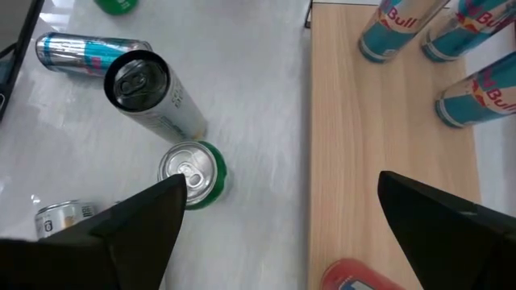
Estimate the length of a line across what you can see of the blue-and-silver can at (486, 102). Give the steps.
Physical size ~ 4.8 cm
Opposite edges: (472, 75), (495, 117)
Apparent size = sqrt((495 - 472)**2 + (117 - 75)**2) = 48 px
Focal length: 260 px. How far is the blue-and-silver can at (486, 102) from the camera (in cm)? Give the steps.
Depth = focal length * physical size / apparent size = 260 * 4.8 / 48 = 26.0 cm
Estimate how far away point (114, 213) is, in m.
0.070
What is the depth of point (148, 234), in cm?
7.7
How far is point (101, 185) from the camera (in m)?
0.347
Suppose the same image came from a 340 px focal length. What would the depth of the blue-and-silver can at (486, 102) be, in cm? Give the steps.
Depth = focal length * physical size / apparent size = 340 * 4.8 / 48 = 34.0 cm
